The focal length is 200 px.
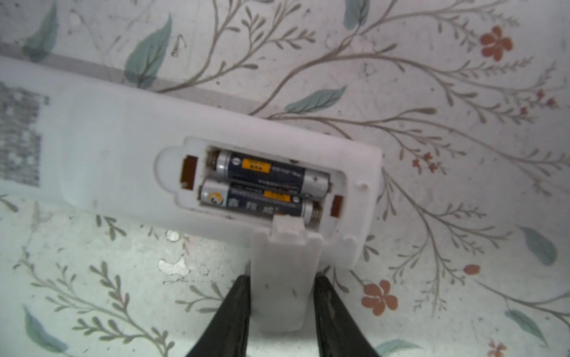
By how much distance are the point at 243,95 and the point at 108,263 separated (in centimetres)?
9.9

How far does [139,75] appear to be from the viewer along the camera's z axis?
0.088m

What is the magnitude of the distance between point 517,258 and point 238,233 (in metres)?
0.138

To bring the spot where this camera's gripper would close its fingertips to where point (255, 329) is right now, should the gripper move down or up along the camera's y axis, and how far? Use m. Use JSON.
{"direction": "down", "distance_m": 0.023}

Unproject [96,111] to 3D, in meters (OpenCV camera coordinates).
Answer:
(-0.066, -0.021, 0.070)

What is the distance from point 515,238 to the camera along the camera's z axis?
99mm

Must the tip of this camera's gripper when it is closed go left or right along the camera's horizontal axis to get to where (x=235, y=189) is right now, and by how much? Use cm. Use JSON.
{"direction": "left", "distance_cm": 1.7}

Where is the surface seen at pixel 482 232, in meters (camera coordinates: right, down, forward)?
(0.098, 0.027, 0.098)

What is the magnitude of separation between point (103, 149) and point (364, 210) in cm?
9.5

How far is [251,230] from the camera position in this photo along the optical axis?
73 millimetres

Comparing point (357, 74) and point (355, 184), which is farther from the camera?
point (357, 74)

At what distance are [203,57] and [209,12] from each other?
18mm

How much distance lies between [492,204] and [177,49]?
16.3cm

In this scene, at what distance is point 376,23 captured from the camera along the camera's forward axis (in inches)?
3.47

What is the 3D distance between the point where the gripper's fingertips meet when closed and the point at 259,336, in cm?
2.9

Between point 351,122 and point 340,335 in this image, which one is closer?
point 340,335

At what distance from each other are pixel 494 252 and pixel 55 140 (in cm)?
19.5

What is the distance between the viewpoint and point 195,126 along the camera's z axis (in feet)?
0.233

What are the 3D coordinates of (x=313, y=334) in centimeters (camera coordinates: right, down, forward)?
(1.5, 7.6, 10.1)

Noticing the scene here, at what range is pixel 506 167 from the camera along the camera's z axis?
95 mm

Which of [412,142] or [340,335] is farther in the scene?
[412,142]

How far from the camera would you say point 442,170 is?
95mm

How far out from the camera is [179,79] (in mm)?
89

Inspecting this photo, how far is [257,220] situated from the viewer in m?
0.075

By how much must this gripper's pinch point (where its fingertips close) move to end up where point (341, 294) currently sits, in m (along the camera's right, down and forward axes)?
(0.030, 0.006, 0.005)
